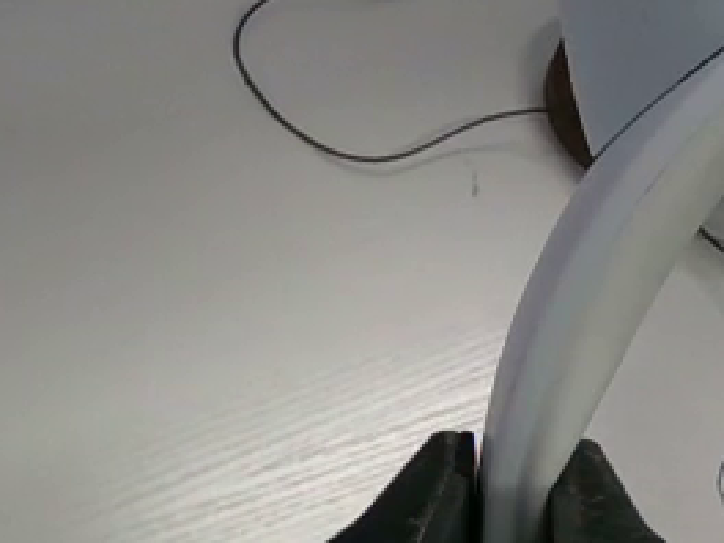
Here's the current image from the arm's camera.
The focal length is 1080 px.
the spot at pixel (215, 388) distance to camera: 22.5 inches
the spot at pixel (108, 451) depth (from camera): 21.5 inches
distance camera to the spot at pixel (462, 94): 27.3 inches
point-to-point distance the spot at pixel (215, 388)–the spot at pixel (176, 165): 5.2 inches
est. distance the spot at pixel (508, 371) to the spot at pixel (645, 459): 20.1 inches
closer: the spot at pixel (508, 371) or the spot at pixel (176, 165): The spot at pixel (508, 371)
